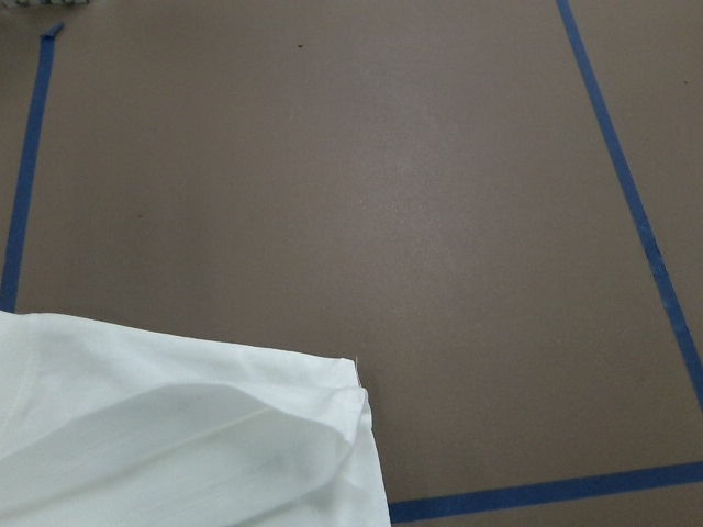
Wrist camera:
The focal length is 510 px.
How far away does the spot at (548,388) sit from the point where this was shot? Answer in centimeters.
That's 28.8 cm.
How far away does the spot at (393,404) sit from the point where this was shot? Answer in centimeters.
That's 28.1 cm.
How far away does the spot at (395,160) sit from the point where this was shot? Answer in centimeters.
That's 34.5 cm.
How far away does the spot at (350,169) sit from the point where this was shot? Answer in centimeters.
That's 34.1 cm.
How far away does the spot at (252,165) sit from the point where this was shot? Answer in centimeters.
That's 33.9 cm.
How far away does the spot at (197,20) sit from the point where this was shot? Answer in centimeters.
That's 38.9 cm.
